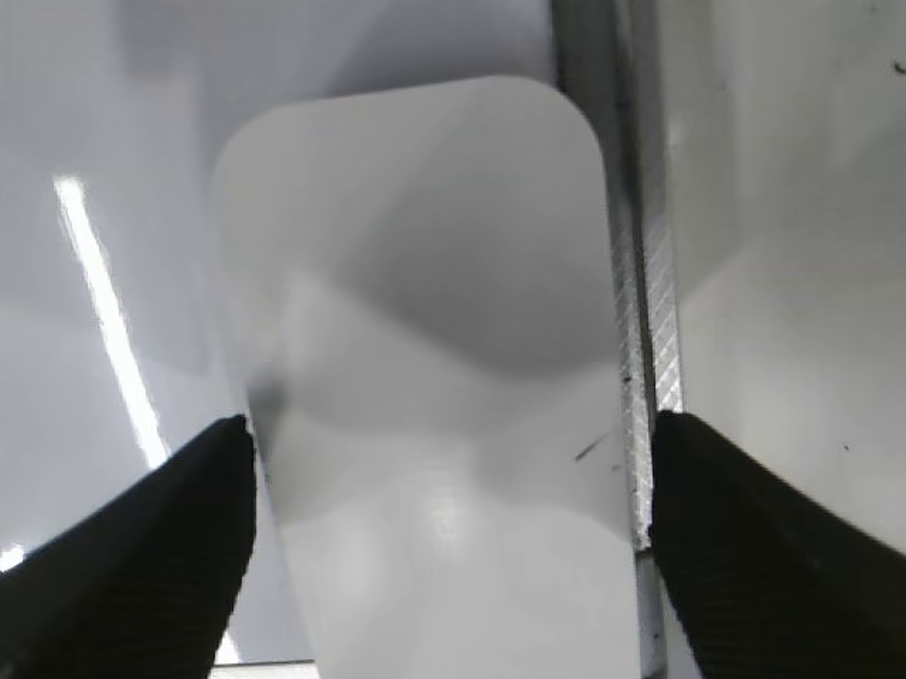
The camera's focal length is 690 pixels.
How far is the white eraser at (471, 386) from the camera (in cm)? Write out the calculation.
Real size ≈ 6.0 cm
Edges: (251, 410), (620, 371)
Size in the image = √((620 - 251)² + (410 - 371)²) = 371 px
Distance from the camera = focal length · real size / size in the image = 690 · 6.0 / 371 = 11.2 cm
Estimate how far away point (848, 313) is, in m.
0.144
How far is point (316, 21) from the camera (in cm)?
12.6
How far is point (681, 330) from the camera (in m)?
0.148
